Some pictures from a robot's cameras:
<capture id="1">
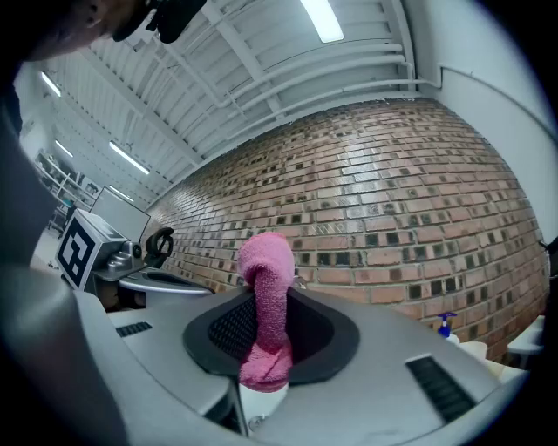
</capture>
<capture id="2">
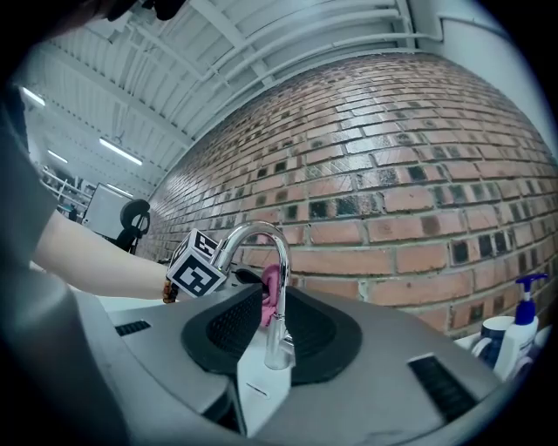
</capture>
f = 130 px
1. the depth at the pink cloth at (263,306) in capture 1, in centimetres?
The estimated depth of the pink cloth at (263,306) in capture 1 from the camera is 8.4 cm.
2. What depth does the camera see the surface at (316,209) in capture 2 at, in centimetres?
In camera coordinates, the surface at (316,209) in capture 2 has a depth of 31.4 cm.
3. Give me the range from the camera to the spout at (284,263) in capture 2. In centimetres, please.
The spout at (284,263) in capture 2 lies at roughly 22.3 cm from the camera.
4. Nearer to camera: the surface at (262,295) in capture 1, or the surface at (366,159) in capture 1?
When the surface at (262,295) in capture 1 and the surface at (366,159) in capture 1 are compared by distance to the camera, the closer is the surface at (262,295) in capture 1.
